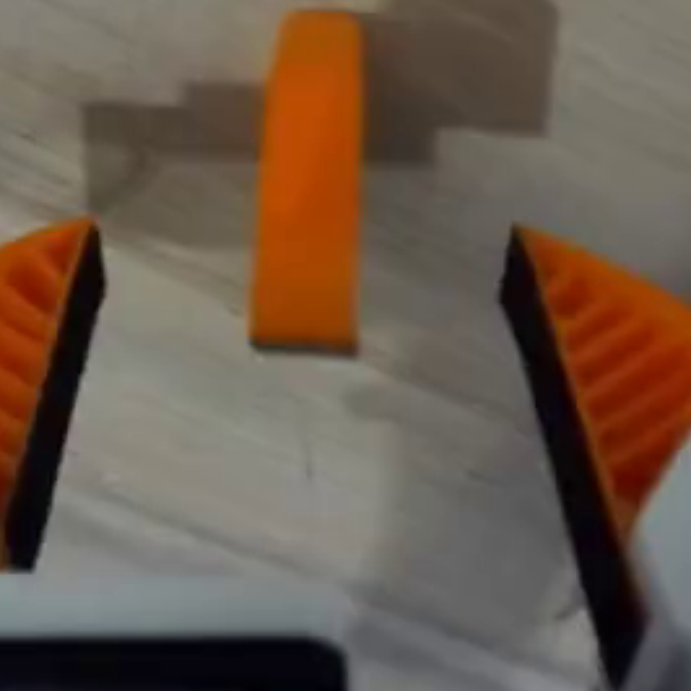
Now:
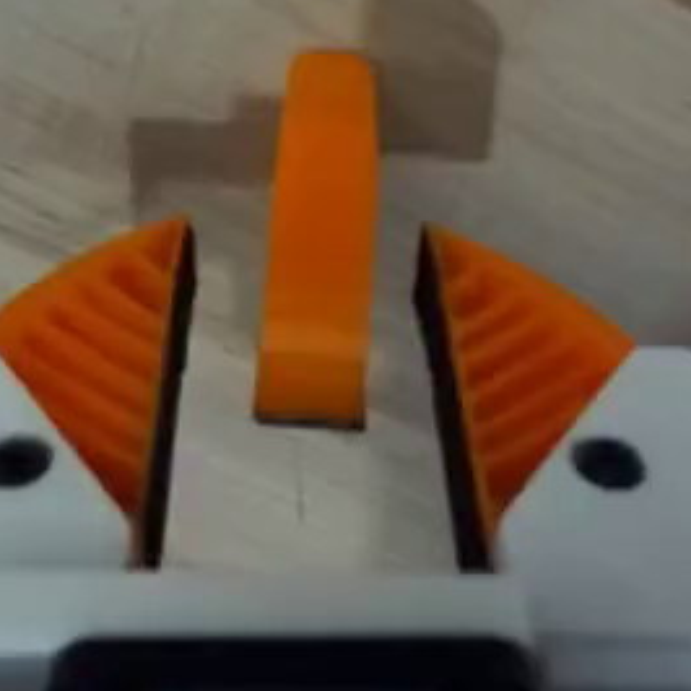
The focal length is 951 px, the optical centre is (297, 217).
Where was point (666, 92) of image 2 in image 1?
[648, 45]
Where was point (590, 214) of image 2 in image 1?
[580, 168]
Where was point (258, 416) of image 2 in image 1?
[251, 340]
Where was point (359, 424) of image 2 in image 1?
[347, 347]
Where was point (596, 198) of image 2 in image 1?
[584, 153]
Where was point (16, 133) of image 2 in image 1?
[25, 101]
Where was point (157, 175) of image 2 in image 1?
[160, 139]
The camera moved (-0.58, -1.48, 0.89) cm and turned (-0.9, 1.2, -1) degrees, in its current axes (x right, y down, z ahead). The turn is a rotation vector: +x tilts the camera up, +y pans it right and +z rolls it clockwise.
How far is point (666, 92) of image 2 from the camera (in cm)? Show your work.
Same point in image 1: (648, 45)
Lens distortion: small
With the camera's turn undone = (648, 45) rotated by (0.9, -1.2, 1) degrees = (630, 37)
Disparity in y = 37 - 92 = -55 px
Pixels from centre = 37 - 217 = -180 px
Depth = (focal length × move down - pixels from centre × move ahead) / disparity = (951 × (-1.48) - (-180) × 0.89) / (-55) = (-1407.48 - (-160.2)) / (-55) = -1247.28 / (-55) = 22.7 cm
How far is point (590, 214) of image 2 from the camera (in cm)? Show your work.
Same point in image 1: (580, 168)
Lens distortion: small
With the camera's turn undone = (580, 168) rotated by (0.9, -1.2, 1) degrees = (560, 158)
Disparity in y = 158 - 214 = -56 px
Pixels from centre = 158 - 217 = -59 px
Depth = (focal length × move down - pixels from centre × move ahead) / disparity = (951 × (-1.48) - (-59) × 0.89) / (-56) = (-1407.48 - (-52.51)) / (-56) = -1354.97 / (-56) = 24.2 cm
